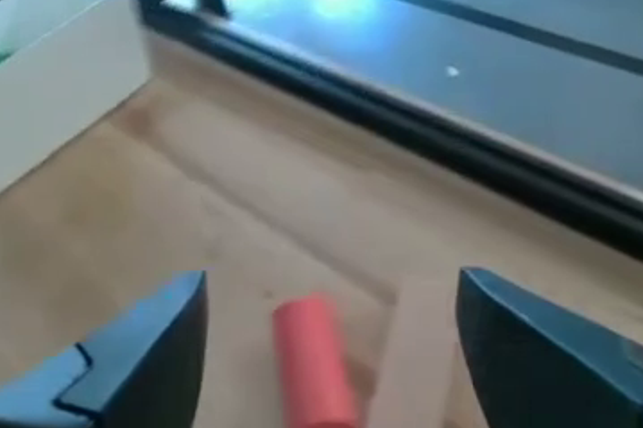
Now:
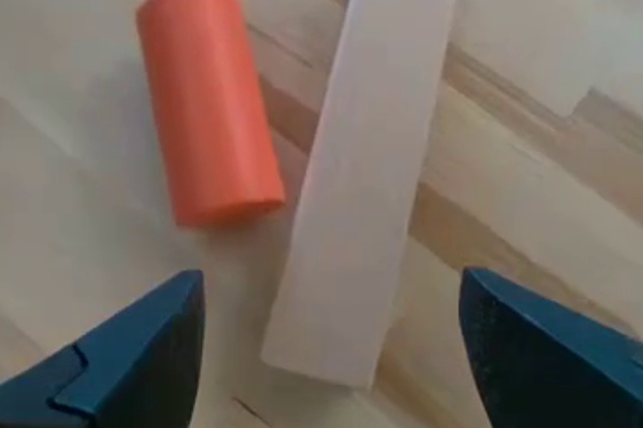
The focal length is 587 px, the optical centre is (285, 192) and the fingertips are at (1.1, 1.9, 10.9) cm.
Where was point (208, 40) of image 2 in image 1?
[312, 325]
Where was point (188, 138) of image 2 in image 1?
[300, 382]
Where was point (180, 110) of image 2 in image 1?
[295, 365]
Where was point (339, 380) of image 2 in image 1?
out of view
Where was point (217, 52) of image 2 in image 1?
[317, 332]
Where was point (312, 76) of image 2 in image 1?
[374, 350]
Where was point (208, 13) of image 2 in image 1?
[313, 311]
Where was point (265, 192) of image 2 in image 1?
[345, 417]
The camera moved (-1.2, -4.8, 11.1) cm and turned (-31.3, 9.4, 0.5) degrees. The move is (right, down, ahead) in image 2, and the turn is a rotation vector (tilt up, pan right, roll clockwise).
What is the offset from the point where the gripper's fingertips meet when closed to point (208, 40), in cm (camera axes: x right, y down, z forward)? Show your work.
In image 1: (312, 325)
Lens distortion: too large to triangulate
Estimated depth ≈ 15.5 cm
Right of the camera = (x - centre x) · depth / focal length = (208 - 285) · 15.5 / 587 = -2.0 cm
Down from the camera = (y - centre y) · depth / focal length = (40 - 192) · 15.5 / 587 = -4.0 cm
Offset = (right, down, depth) - fingertips = (-2.0, -4.0, 15.5) - (1.1, 1.9, 10.9) = (-3.1, -5.9, 4.6) cm
Between the fingers? no
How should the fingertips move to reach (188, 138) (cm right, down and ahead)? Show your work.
In image 1: (300, 382)
Lens distortion: small
With the camera's turn undone = (300, 382) rotated by (31.3, -9.4, -0.5) degrees = (202, 52)
Parallax in y = 52 - 138 = -86 px
Pixels from centre = 52 - 192 = -140 px
Depth = (focal length · move down - pixels from centre · move ahead) / parallax = (587 · (-4.8) - (-140) · 11.1) / (-86) = (-2817.6 - (-1554)) / (-86) = -1263.6 / (-86) = 14.7 cm
Right of the camera = (x - centre x) · depth / focal length = (188 - 285) · 14.7 / 587 = -2.4 cm
Down from the camera = (y - centre y) · depth / focal length = (138 - 192) · 14.7 / 587 = -1.4 cm
Offset = (right, down, depth) - fingertips = (-2.4, -1.4, 14.7) - (1.1, 1.9, 10.9) = (-3.5, -3.3, 3.8) cm
Between the fingers? no
